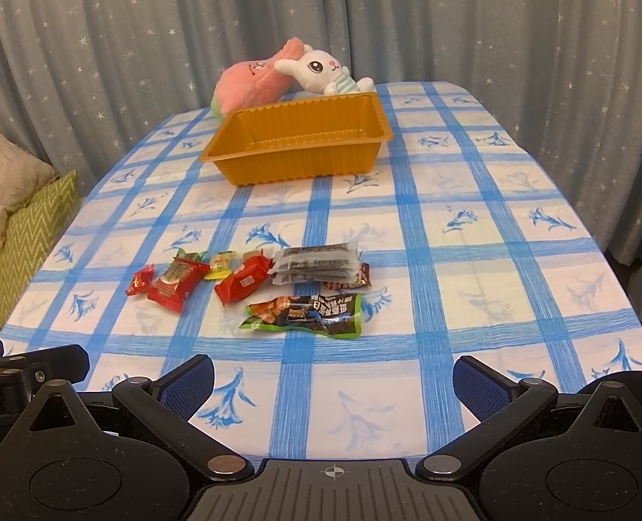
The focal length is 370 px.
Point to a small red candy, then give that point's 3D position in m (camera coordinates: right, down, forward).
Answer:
[139,280], at (-0.209, 0.021, 0.388)

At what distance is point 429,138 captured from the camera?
57.7 centimetres

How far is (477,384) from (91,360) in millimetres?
378

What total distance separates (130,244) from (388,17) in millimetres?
748

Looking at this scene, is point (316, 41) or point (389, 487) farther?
point (316, 41)

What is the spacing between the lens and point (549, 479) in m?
0.04

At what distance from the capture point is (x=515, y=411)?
0.227ft

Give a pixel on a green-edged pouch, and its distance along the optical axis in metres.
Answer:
(306, 315), 0.317 metres

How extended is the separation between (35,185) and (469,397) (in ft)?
4.60

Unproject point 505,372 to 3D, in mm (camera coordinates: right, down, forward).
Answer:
(148, 90, 259)

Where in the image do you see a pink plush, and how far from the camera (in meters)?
(249, 81), 0.678 meters

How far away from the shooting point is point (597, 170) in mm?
950

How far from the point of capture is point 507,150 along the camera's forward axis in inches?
20.51

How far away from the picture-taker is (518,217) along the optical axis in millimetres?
400

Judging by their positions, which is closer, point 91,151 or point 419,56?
point 419,56

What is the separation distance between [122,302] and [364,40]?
81.3 cm

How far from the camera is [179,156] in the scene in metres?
0.67

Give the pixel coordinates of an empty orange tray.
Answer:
(296, 140)

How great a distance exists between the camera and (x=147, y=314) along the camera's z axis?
1.210 ft

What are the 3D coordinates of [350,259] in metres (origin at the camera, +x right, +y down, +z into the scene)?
(0.027, -0.001, 0.339)

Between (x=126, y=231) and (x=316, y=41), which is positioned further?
(x=316, y=41)

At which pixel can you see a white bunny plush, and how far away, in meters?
[323, 71], 0.639 meters

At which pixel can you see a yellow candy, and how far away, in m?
(219, 263), 0.396 m
